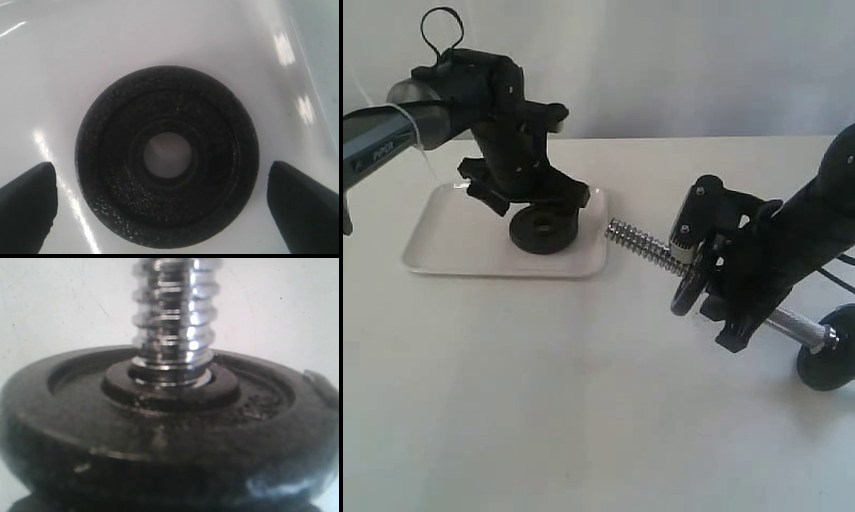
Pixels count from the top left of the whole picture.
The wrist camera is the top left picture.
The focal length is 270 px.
to point at the white tray @ column 93, row 53 how must the gripper move in left right and up down
I need it in cm.
Answer: 4.0 to the left, 4.5 up
What is the depth gap between the gripper fingertips and the black plate @ column 167, row 156, along the approach direction only? I need it in cm.
Answer: 3.0
Lateral shift needed to align the end effector with the black plate @ column 167, row 156? I need it in cm.
Answer: 0.3 to the right
